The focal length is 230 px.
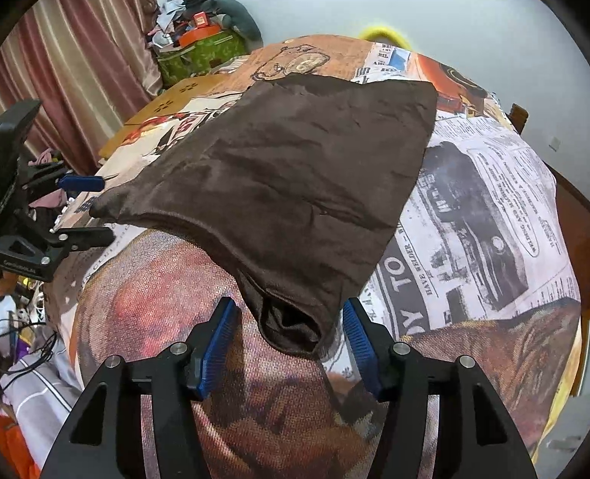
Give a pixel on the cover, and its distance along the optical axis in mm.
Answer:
(485,208), 155 mm

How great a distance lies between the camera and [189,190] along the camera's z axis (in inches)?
6.17

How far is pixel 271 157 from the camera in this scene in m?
0.202

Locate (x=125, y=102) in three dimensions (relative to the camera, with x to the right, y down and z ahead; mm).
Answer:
(-1177, -981, 1110)

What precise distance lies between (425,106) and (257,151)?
200 mm

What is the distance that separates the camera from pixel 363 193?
0.568 ft

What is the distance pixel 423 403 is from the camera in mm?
47

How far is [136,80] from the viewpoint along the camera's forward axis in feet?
3.625

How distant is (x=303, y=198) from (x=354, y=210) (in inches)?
1.53

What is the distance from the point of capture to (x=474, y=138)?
0.647ft

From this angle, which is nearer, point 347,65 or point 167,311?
point 167,311

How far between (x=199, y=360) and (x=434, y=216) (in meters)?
0.191

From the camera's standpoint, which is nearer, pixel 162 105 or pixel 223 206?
pixel 223 206

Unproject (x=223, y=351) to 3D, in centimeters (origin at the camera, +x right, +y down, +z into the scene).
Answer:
(-2.9, 4.6, 8.6)

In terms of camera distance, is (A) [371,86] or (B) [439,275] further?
(A) [371,86]

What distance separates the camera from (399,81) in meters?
0.234

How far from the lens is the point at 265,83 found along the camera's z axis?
27.6 centimetres

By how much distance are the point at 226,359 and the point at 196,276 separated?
0.166ft
